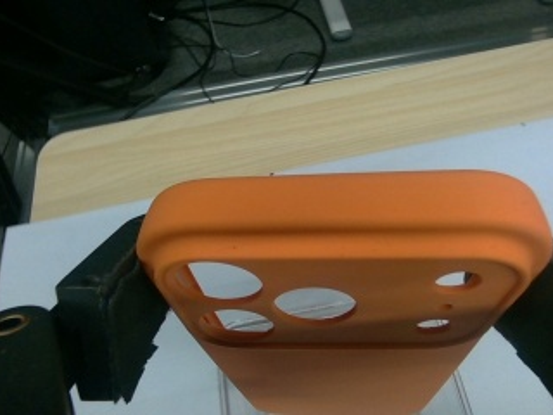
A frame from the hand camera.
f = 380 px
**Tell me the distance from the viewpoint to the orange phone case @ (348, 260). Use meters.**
0.060 m

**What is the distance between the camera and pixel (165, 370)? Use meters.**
0.239 m

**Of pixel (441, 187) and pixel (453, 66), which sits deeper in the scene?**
pixel (453, 66)

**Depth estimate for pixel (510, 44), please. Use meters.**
1.159 m

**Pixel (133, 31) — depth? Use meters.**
1.088 m

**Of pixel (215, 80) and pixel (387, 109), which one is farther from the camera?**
pixel (215, 80)

